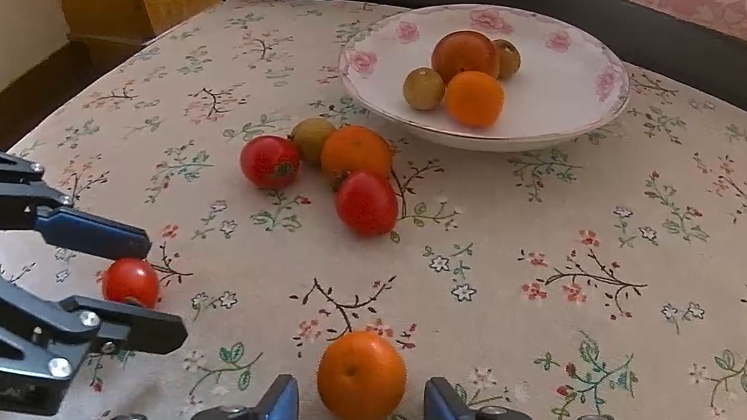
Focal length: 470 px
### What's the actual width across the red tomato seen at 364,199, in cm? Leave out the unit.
2.9

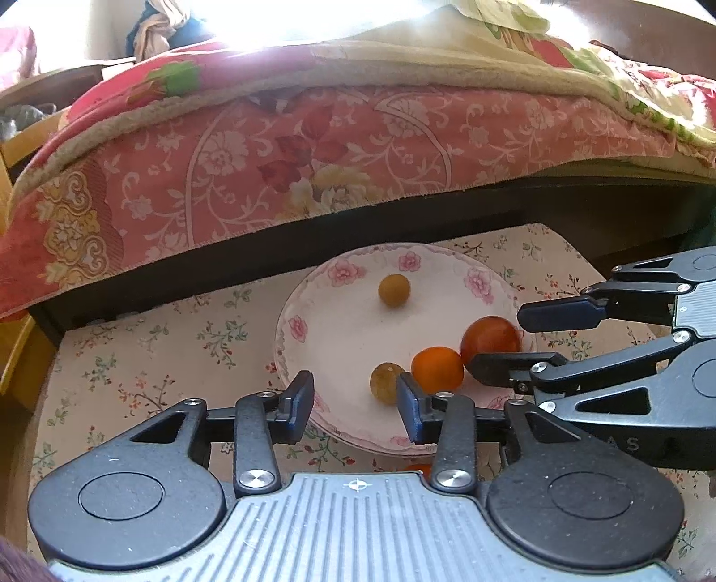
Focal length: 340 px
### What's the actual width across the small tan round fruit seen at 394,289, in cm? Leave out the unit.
2.5

